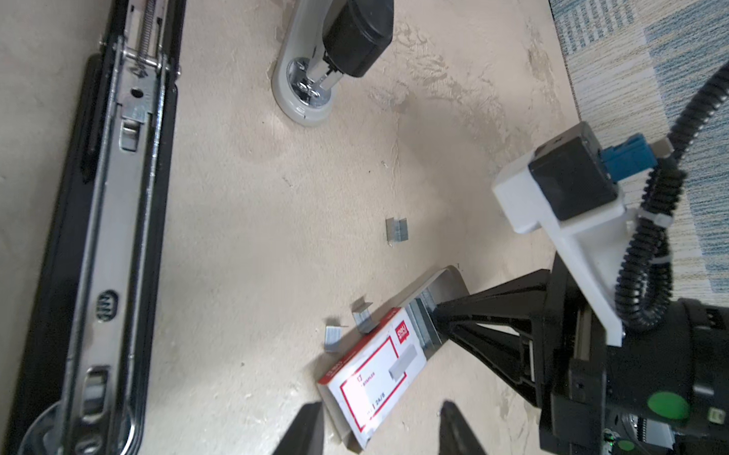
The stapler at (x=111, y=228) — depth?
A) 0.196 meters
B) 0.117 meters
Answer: B)
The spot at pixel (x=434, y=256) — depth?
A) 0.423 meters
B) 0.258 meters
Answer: B)
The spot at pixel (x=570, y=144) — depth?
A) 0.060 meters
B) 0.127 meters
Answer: B)
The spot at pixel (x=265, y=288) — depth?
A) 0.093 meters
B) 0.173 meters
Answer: B)
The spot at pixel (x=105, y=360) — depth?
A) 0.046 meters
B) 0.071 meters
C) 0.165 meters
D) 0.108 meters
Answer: D)
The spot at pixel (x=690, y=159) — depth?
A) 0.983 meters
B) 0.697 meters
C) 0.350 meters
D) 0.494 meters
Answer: D)
